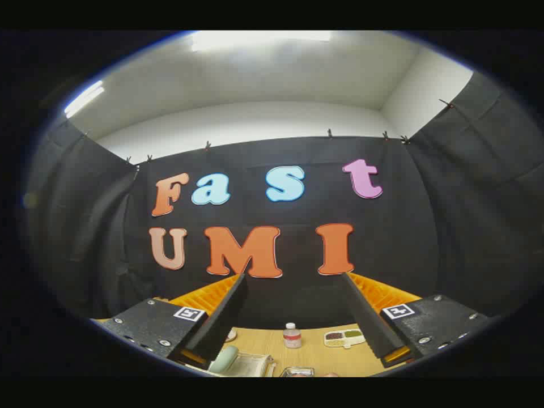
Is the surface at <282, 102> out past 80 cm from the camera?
yes
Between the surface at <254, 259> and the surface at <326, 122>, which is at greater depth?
the surface at <326, 122>
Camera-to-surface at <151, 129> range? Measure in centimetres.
154.1 cm
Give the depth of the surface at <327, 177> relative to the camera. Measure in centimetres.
83.9 cm
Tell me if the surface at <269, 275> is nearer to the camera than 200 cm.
yes
